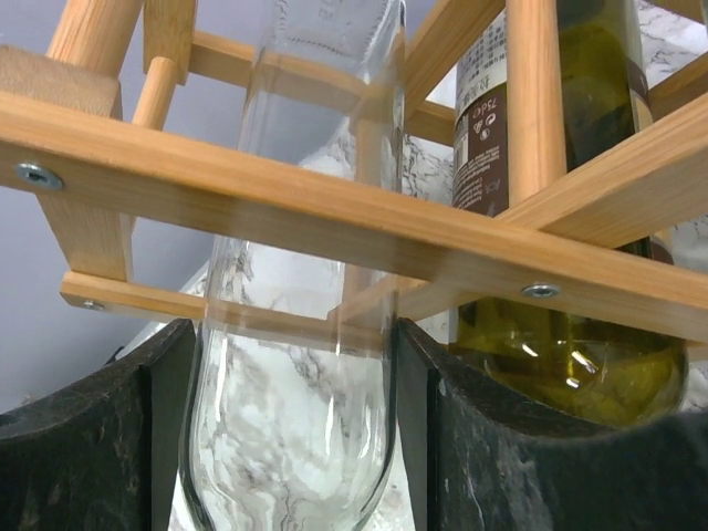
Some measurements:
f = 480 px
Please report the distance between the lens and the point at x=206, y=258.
~0.398 metres
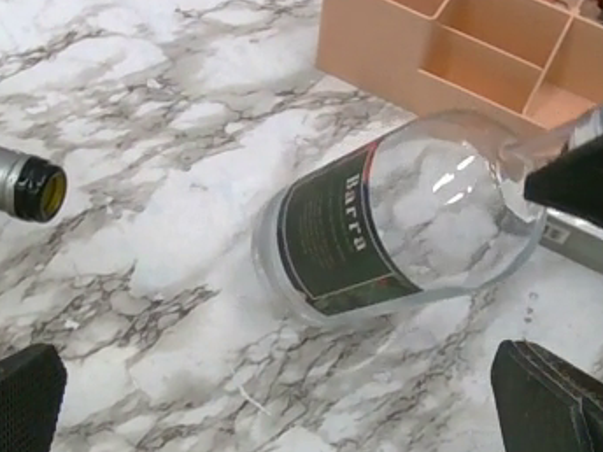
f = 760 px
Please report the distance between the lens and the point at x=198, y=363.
~0.457 metres
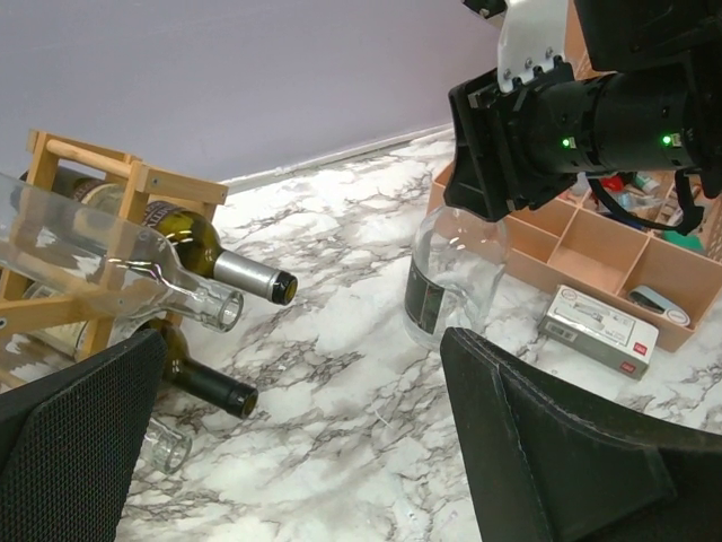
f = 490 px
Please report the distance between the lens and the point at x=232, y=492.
~0.441 metres
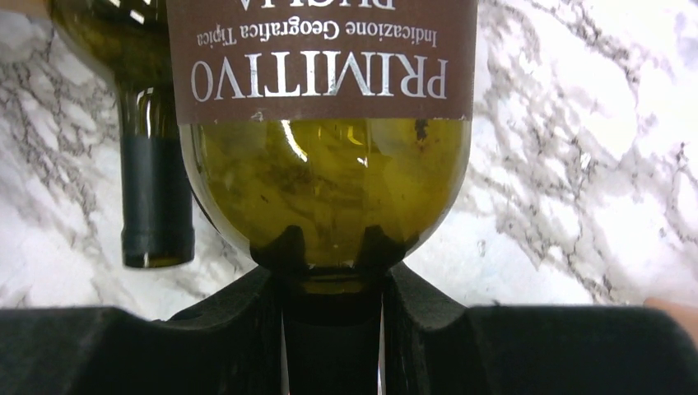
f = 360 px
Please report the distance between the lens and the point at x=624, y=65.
~0.266 metres
